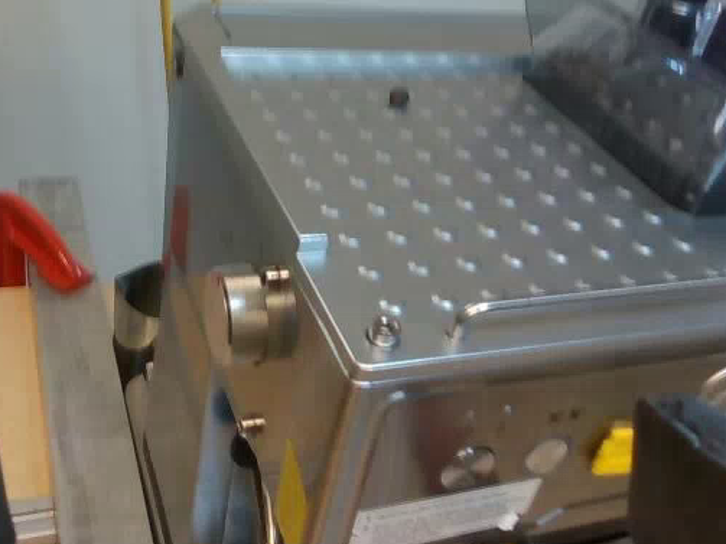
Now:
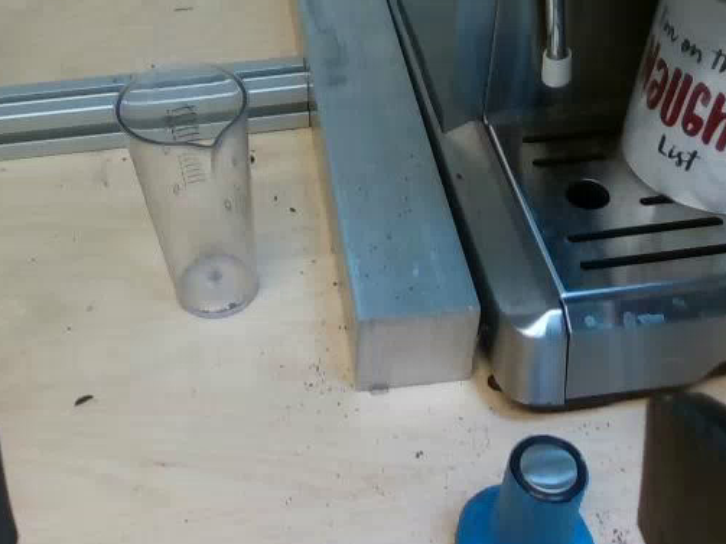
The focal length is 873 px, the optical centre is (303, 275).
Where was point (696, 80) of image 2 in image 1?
out of view
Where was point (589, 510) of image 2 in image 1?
out of view
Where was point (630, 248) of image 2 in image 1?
out of view
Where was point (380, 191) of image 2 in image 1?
out of view
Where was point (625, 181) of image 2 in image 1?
out of view
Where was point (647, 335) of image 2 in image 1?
out of view
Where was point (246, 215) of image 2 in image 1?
out of view
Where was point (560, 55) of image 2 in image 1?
out of view
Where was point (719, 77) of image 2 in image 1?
out of view
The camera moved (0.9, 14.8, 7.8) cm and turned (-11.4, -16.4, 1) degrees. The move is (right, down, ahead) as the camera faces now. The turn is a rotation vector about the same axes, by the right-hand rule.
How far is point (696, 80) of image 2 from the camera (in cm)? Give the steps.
Same point in image 1: out of view, so can't triangulate
Depth ≈ 33.3 cm
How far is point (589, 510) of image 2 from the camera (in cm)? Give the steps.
Same point in image 1: out of view, so can't triangulate
Depth ≈ 33.9 cm
